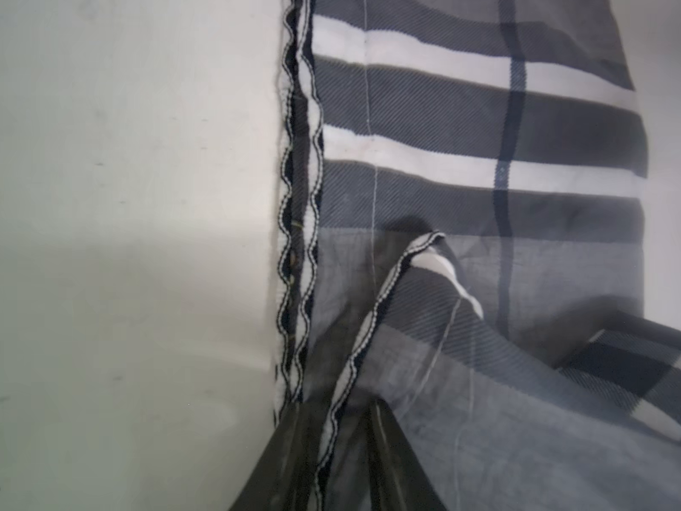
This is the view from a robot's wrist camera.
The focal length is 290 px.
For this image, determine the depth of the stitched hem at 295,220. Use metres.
approximately 0.105 m
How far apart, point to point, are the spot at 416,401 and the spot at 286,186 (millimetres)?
approximately 82 mm
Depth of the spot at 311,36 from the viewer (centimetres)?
approximately 10.7 cm
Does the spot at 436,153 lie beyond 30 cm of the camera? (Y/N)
N
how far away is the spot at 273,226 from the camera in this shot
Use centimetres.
approximately 10.3 cm
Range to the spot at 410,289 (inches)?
approximately 4.1 in
